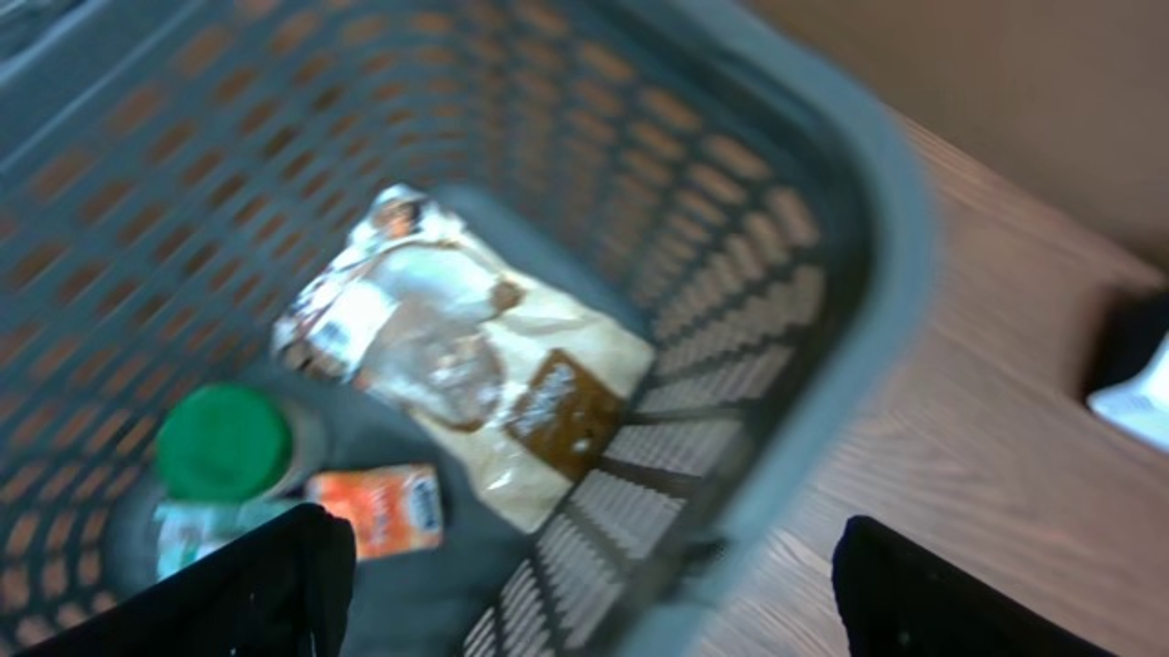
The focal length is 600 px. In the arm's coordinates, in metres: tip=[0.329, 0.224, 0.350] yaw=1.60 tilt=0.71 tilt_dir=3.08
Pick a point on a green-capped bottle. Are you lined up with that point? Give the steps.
Green-capped bottle: pixel (225, 444)
Going straight down, the gripper lands at: (545, 496)
Error right in the image: about -0.178 m
Error up in the image: about 0.027 m
Image right, in the arm's axes = (cos(yaw), sin(yaw)) = (cos(1.60), sin(1.60)) = (-0.029, 1.000)
Image up, in the arm's axes = (-sin(yaw), cos(yaw)) = (-1.000, -0.029)
Move = error right * image right + error up * image up = -0.178 * (-0.029, 1.000) + 0.027 * (-1.000, -0.029) = (-0.022, -0.179) m
Target = tip + move = (0.329, 0.224) + (-0.022, -0.179) = (0.307, 0.045) m
Length of the move = sqrt((-0.022)^2 + (-0.179)^2) = 0.180 m
Lined up (within 0.02 m)? 0.180 >= 0.02, so no
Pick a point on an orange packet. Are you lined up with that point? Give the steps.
Orange packet: pixel (375, 508)
Going straight down, the gripper lands at: (545, 496)
Error right in the image: about -0.104 m
Error up in the image: about -0.007 m
Image right, in the arm's axes = (cos(yaw), sin(yaw)) = (cos(1.60), sin(1.60)) = (-0.029, 1.000)
Image up, in the arm's axes = (-sin(yaw), cos(yaw)) = (-1.000, -0.029)
Move = error right * image right + error up * image up = -0.104 * (-0.029, 1.000) + (-0.007) * (-1.000, -0.029) = (0.010, -0.104) m
Target = tip + move = (0.329, 0.224) + (0.010, -0.104) = (0.339, 0.120) m
Length of the move = sqrt(0.010^2 + (-0.104)^2) = 0.104 m
Lined up (within 0.02 m)? 0.104 >= 0.02, so no
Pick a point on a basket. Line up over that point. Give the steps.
Basket: pixel (859, 218)
Going straight down, the gripper lands at: (545, 496)
Error right in the image: about 0.102 m
Error up in the image: about 0.099 m
Image right, in the arm's axes = (cos(yaw), sin(yaw)) = (cos(1.60), sin(1.60)) = (-0.029, 1.000)
Image up, in the arm's axes = (-sin(yaw), cos(yaw)) = (-1.000, -0.029)
Move = error right * image right + error up * image up = 0.102 * (-0.029, 1.000) + 0.099 * (-1.000, -0.029) = (-0.102, 0.099) m
Target = tip + move = (0.329, 0.224) + (-0.102, 0.099) = (0.227, 0.323) m
Length of the move = sqrt((-0.102)^2 + 0.099^2) = 0.142 m
Lined up before the move (within 0.02 m)? 0.142 >= 0.02, so no
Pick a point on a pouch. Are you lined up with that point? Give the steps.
Pouch: pixel (464, 356)
Going straight down, the gripper lands at: (545, 496)
Error right in the image: about -0.056 m
Error up in the image: about 0.091 m
Image right, in the arm's axes = (cos(yaw), sin(yaw)) = (cos(1.60), sin(1.60)) = (-0.029, 1.000)
Image up, in the arm's axes = (-sin(yaw), cos(yaw)) = (-1.000, -0.029)
Move = error right * image right + error up * image up = -0.056 * (-0.029, 1.000) + 0.091 * (-1.000, -0.029) = (-0.089, -0.059) m
Target = tip + move = (0.329, 0.224) + (-0.089, -0.059) = (0.240, 0.165) m
Length of the move = sqrt((-0.089)^2 + (-0.059)^2) = 0.107 m
Lined up (within 0.02 m)? 0.107 >= 0.02, so no
